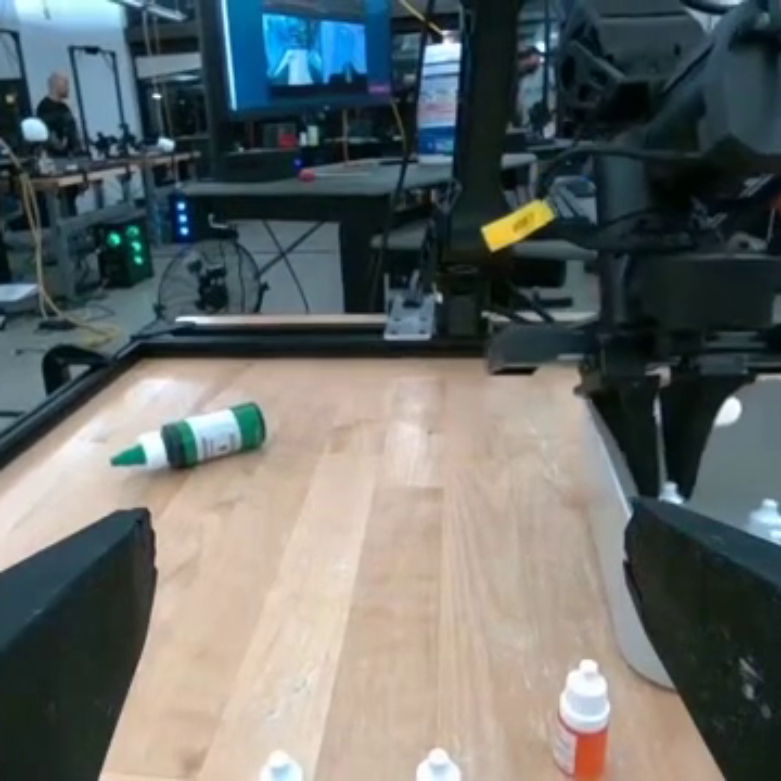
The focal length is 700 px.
Prompt: To push the green bottle @ column 215, row 434 toward the small orange bottle @ column 582, row 719, should I put my hand on the left or right side of the green bottle @ column 215, row 434, as seen from the camera?
Response: left

Prompt: Would the small orange bottle @ column 582, row 719 need a longer hook than the green bottle @ column 215, row 434 to pull it in to the camera?
Response: no

Prompt: In a depth image where larger numbers mean farther from the camera, which would have the larger value, the green bottle @ column 215, row 434 or the small orange bottle @ column 582, row 719?
Response: the green bottle

Prompt: If a scanner read the photo column by column starting from the left, which would it reach first: the small orange bottle @ column 582, row 719 or the green bottle @ column 215, row 434?
Response: the green bottle

